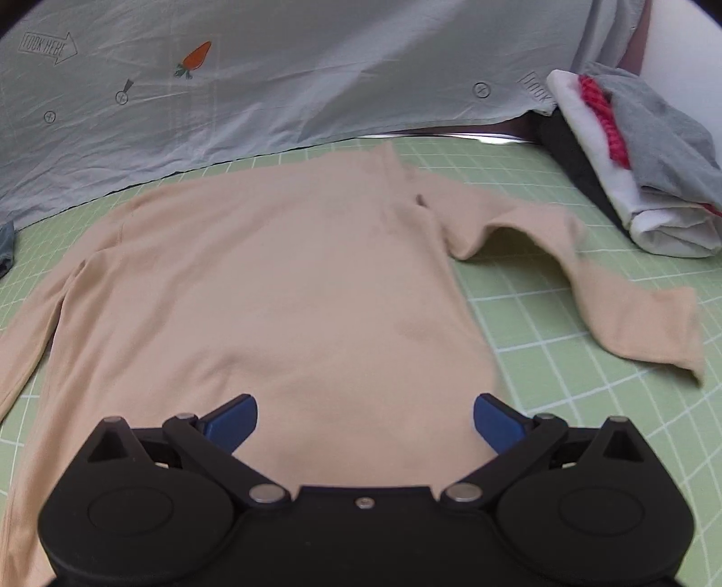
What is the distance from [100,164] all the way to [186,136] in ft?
0.622

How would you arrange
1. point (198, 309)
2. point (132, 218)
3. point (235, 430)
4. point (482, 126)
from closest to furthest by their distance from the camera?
1. point (235, 430)
2. point (198, 309)
3. point (132, 218)
4. point (482, 126)

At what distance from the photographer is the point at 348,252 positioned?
0.892 ft

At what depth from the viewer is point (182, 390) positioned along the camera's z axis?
7.24 inches

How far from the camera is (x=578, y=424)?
170 mm

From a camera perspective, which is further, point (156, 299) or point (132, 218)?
point (132, 218)

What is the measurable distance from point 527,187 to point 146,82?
0.585 meters

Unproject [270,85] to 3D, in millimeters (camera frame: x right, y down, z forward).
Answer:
(-146, -340, 408)

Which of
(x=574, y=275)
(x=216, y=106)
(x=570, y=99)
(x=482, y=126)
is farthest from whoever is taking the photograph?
(x=482, y=126)

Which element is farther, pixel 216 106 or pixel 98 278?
pixel 216 106

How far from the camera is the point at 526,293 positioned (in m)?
0.247

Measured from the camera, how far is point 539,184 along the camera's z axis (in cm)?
38.9

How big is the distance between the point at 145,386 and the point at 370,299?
0.169 meters

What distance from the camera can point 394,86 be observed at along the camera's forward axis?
42.2 cm

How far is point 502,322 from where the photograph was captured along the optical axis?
8.91 inches

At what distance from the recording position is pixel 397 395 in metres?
0.185

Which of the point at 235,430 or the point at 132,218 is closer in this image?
the point at 235,430

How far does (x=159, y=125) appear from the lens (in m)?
0.404

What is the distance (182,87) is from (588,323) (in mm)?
592

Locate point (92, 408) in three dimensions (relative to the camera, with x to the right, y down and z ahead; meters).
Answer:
(-0.198, 0.071, 0.173)

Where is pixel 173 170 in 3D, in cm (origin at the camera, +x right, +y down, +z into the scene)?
(-30.8, -22.2, 43.4)

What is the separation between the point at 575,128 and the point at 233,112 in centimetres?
51.6

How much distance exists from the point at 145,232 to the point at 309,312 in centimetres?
23.4
